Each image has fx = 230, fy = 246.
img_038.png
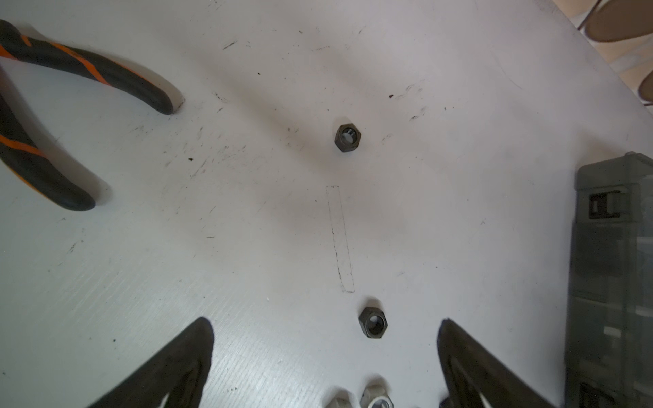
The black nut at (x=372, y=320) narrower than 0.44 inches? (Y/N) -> N
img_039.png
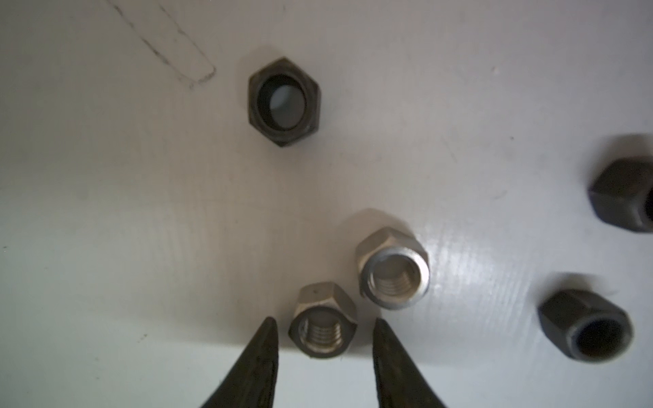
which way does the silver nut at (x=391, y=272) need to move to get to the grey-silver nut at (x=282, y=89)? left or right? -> left
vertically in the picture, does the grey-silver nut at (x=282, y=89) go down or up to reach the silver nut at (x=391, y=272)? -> down
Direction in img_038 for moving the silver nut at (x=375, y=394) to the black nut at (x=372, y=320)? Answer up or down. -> up
